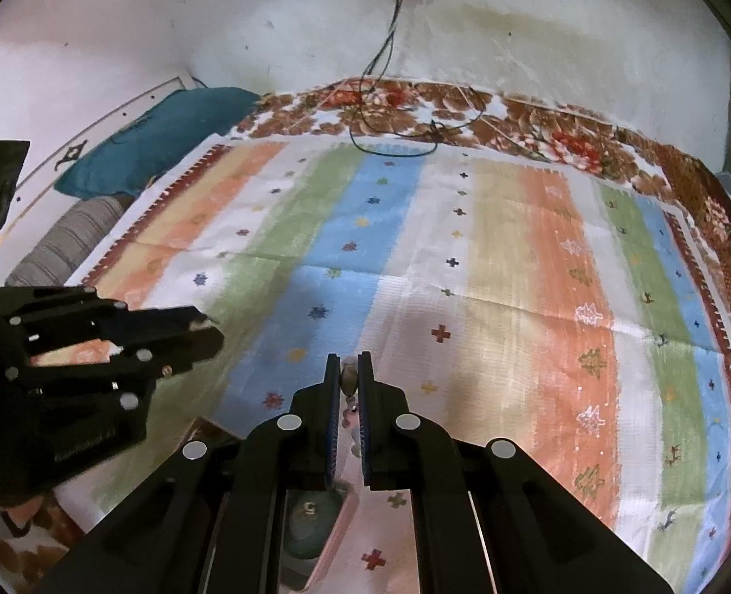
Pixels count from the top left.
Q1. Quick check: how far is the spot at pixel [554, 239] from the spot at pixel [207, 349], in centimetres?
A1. 47.1cm.

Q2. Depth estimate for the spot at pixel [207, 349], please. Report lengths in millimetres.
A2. 136mm.

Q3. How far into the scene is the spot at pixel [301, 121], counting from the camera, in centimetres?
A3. 73.9cm.

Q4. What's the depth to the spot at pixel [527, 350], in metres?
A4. 0.292m.

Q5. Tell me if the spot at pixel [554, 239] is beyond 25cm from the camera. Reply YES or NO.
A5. YES.

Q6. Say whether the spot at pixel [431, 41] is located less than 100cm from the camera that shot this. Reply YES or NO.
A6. YES.

